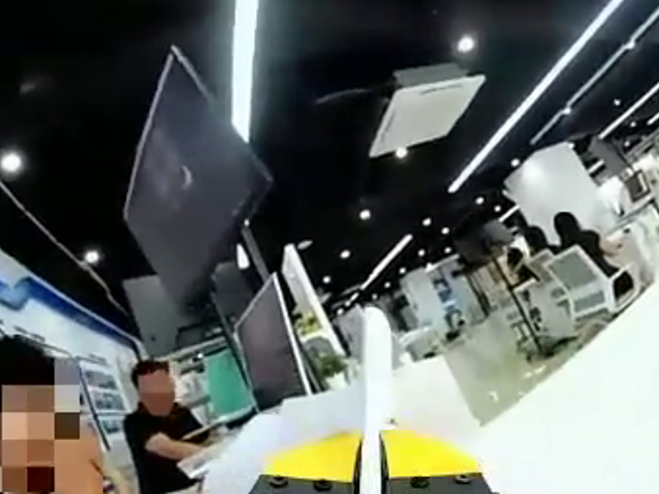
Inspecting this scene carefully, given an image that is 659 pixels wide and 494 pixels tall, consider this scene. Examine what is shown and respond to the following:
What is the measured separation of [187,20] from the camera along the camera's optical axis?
2014mm

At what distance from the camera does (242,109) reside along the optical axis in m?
2.426

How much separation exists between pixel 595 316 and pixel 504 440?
8.681ft

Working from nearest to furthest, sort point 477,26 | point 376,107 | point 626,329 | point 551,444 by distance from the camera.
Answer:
point 551,444, point 626,329, point 477,26, point 376,107

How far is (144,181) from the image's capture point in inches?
37.01

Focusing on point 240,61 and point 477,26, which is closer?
point 240,61

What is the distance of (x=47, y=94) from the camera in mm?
1936

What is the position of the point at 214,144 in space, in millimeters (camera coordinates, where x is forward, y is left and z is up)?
(709, 210, 184)

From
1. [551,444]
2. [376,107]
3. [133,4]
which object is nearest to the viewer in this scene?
[551,444]

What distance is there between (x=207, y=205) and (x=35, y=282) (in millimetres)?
2963

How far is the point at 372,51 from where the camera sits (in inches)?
111.94

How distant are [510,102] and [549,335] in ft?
8.853

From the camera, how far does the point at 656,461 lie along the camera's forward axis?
0.212m

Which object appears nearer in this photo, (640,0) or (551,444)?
(551,444)

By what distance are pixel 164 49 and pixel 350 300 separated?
428.2cm

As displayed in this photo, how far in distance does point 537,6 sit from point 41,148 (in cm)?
410.1

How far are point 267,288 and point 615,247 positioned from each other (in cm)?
287.7

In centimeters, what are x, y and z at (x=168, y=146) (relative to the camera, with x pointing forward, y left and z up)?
(81.4, 34.9, 21.3)

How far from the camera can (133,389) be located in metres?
4.331

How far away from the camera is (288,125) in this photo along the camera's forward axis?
325.9cm

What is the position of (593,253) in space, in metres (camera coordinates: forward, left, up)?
(2.440, -1.841, -0.046)

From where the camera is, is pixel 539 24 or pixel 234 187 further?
pixel 539 24

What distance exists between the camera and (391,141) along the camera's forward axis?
3556 mm
